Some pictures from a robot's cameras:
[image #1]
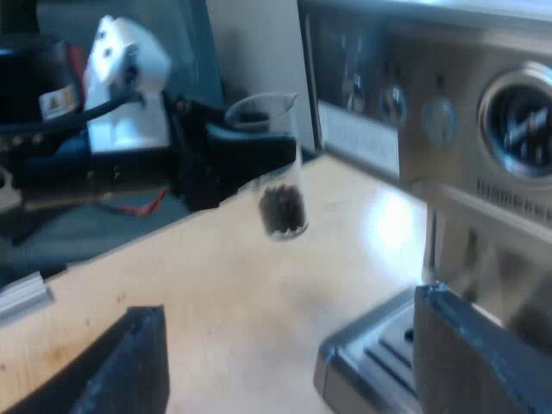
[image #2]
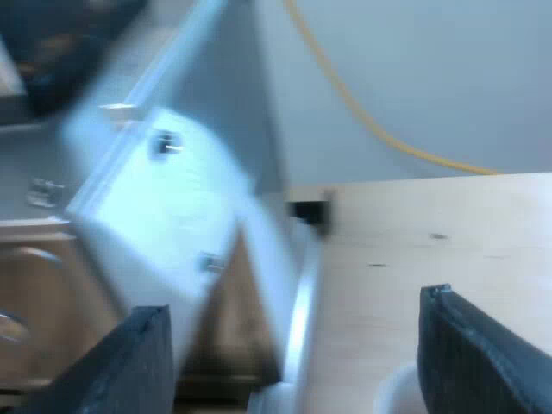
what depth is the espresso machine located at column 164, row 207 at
10.4 inches.

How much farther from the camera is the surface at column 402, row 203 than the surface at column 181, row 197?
About 13.5 inches further away.

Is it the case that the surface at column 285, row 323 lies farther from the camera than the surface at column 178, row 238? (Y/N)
Y

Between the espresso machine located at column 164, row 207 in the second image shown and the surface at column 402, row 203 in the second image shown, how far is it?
Best guess: 16.2 inches.

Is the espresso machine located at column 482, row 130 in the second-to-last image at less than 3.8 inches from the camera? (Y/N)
N

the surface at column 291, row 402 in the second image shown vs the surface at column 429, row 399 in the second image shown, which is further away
It would be the surface at column 291, row 402 in the second image shown.

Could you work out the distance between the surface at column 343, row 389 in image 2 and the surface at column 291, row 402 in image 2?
It's about 2.8 inches.

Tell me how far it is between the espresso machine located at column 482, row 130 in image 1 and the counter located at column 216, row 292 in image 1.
About 17.1 inches.

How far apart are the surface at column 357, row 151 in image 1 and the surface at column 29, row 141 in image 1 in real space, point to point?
Estimated: 8.1 inches.

